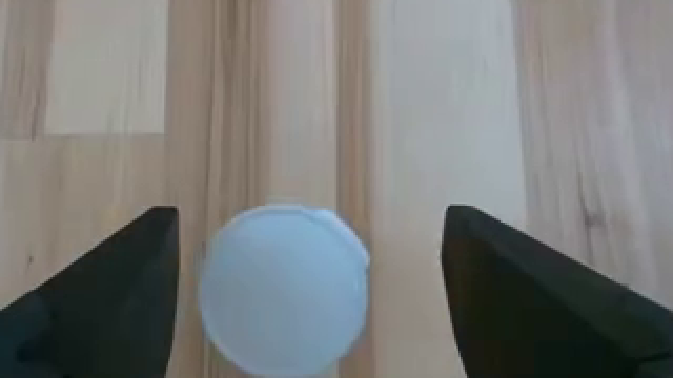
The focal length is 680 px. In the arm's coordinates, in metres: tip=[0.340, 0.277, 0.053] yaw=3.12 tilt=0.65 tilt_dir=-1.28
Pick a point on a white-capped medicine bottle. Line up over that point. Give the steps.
White-capped medicine bottle: pixel (284, 290)
Spot straight below the gripper: (301, 232)
Gap right in the image ≈ -0.002 m
Gap up in the image ≈ -0.009 m
Image right, in the arm's axes = (cos(yaw), sin(yaw)) = (cos(3.12), sin(3.12)) = (-1.000, 0.022)
Image up, in the arm's axes = (-sin(yaw), cos(yaw)) = (-0.022, -1.000)
Move = gap right * image right + gap up * image up = -0.002 * (-1.000, 0.022) + (-0.009) * (-0.022, -1.000) = (0.002, 0.009) m
Target = tip + move = (0.340, 0.277) + (0.002, 0.009) = (0.342, 0.286) m
Distance to move = sqrt(0.002^2 + 0.009^2) = 0.009 m
Lined up before the move (within 0.02 m)? 0.009 < 0.02, so yes
